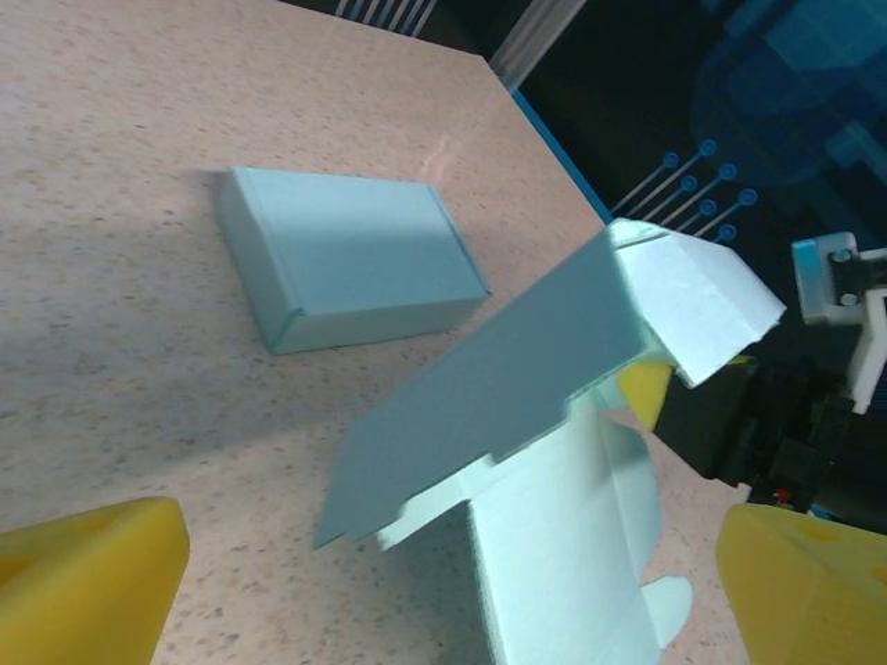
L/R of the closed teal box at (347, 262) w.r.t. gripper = Left
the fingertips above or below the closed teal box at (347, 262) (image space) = Below
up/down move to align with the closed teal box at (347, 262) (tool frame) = Down 34 millimeters
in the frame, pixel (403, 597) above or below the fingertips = Below
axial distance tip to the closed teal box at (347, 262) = 230 millimeters
